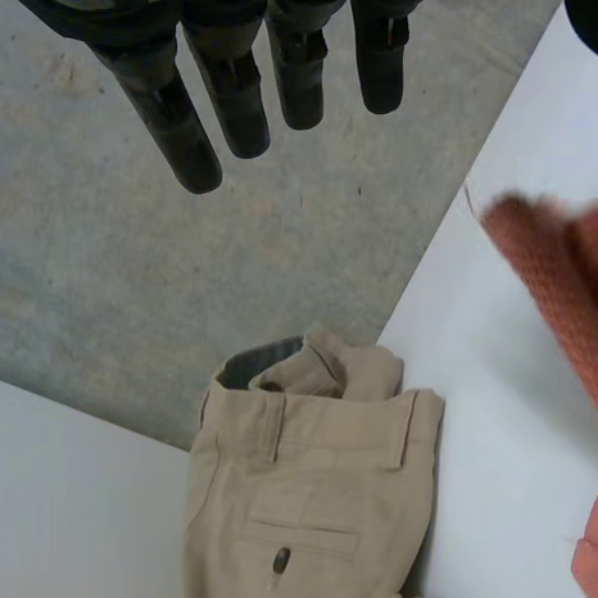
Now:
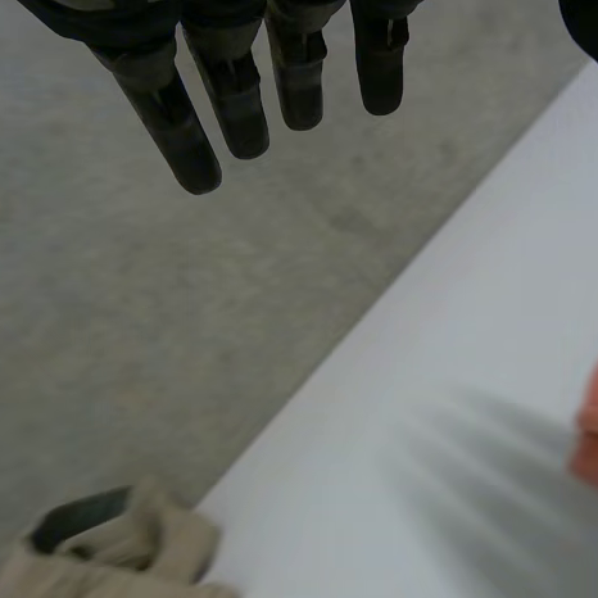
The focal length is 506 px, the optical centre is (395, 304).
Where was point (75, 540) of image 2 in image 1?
[262, 376]
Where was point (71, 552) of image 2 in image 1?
[261, 387]
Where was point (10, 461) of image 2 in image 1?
[190, 333]
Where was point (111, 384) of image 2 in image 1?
[255, 242]
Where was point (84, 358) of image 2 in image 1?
[222, 220]
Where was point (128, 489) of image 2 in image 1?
[301, 337]
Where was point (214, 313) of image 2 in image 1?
[336, 143]
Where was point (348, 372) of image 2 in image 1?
[502, 163]
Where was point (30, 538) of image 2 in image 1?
[220, 377]
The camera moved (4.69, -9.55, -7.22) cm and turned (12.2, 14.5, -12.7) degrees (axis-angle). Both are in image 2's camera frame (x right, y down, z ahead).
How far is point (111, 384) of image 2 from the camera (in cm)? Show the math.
Match in image 1: (255, 242)
Lens distortion: small
Corrected for the turn = (255, 242) rotated by (-12.2, -14.5, 12.7) degrees = (114, 302)
Parallax in y = 302 - 384 = -82 px
Pixels from centre = 302 - 304 = -2 px
Depth = (focal length * move down - pixels from centre * move ahead) / parallax = (506 * (-9.55) - (-2) * (-7.22)) / (-82) = (-4832.3 - 14.44) / (-82) = -4846.74 / (-82) = 59.1 cm
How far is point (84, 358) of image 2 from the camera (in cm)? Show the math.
Match in image 1: (222, 220)
Lens distortion: small
Corrected for the turn = (222, 220) rotated by (-12.2, -14.5, 12.7) degrees = (83, 270)
Parallax in y = 270 - 358 = -88 px
Pixels from centre = 270 - 304 = -34 px
Depth = (focal length * move down - pixels from centre * move ahead) / parallax = (506 * (-9.55) - (-34) * (-7.22)) / (-88) = (-4832.3 - 245.48) / (-88) = -5077.78 / (-88) = 57.7 cm
